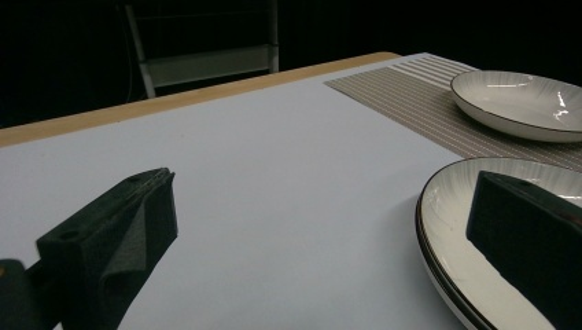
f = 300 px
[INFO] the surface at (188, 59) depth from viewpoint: 160.5 cm.
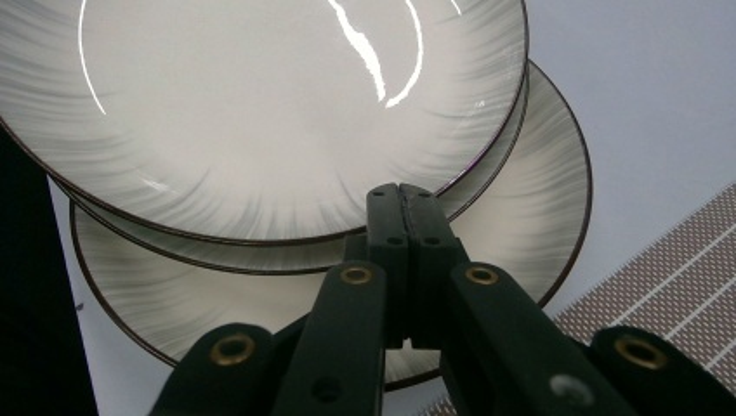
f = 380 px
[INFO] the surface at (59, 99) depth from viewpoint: 14.3 cm.
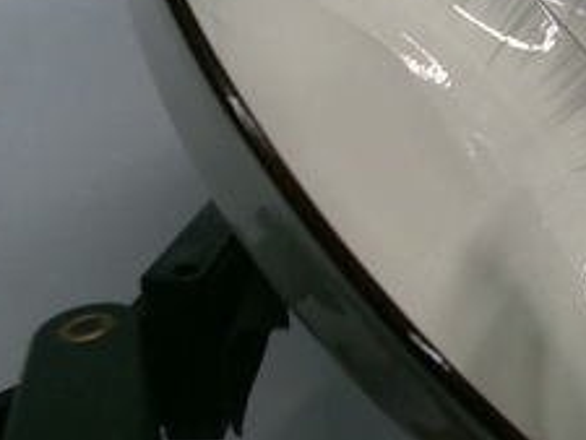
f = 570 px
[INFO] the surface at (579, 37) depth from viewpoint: 20.2 cm.
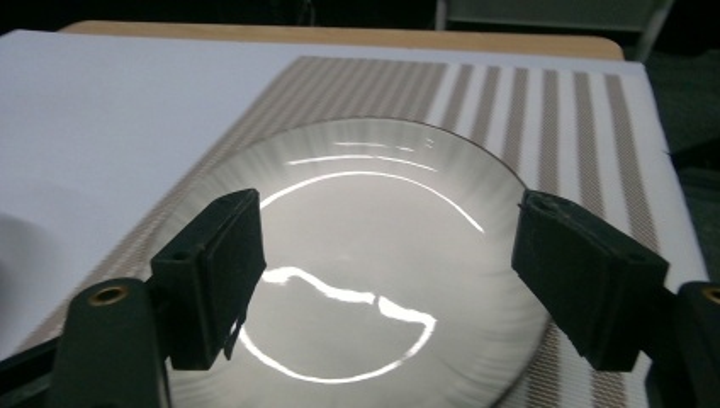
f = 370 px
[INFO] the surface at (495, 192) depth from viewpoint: 20.8 cm.
